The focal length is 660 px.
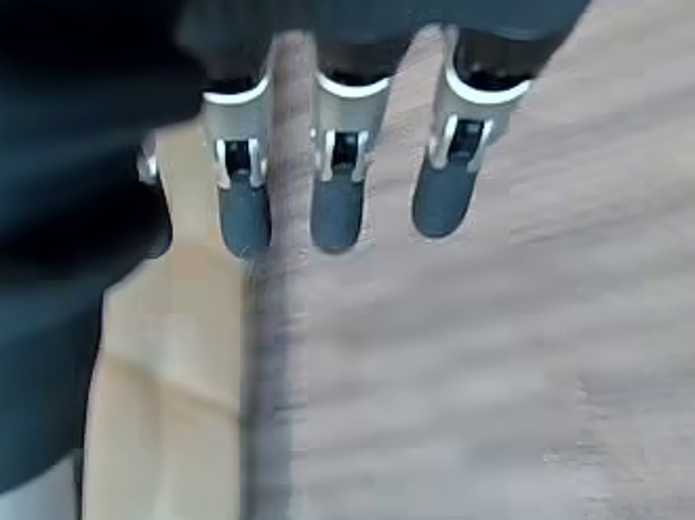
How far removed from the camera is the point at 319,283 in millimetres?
833

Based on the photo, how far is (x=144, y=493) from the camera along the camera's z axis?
561mm

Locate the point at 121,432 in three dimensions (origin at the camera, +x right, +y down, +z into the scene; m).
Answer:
(-0.199, 0.151, 0.555)

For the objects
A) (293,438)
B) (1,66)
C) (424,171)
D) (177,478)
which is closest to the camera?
(1,66)

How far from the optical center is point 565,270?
719 mm

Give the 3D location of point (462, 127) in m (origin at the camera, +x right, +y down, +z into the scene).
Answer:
(0.024, -0.028, 0.162)

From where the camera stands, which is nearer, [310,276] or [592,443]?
[592,443]

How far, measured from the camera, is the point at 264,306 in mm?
852

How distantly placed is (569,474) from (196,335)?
39.3cm

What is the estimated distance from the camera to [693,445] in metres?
0.61

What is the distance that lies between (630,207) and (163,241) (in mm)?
709

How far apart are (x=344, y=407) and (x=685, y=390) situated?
310 mm

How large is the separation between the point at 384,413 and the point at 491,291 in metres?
0.17

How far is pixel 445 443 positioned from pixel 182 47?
662 mm

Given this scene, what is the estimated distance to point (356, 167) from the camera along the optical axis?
0.550 ft

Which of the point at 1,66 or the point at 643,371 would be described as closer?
the point at 1,66

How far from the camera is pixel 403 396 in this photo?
2.370 ft

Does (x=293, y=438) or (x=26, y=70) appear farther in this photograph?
(x=293, y=438)

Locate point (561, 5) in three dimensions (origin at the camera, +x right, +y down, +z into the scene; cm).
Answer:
(2.4, -2.9, 9.1)

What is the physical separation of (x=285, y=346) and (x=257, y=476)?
0.16m

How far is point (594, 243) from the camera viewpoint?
2.362 ft

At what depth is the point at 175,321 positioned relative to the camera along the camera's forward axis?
0.69m

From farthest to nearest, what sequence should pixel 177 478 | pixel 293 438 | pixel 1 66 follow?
pixel 293 438
pixel 177 478
pixel 1 66
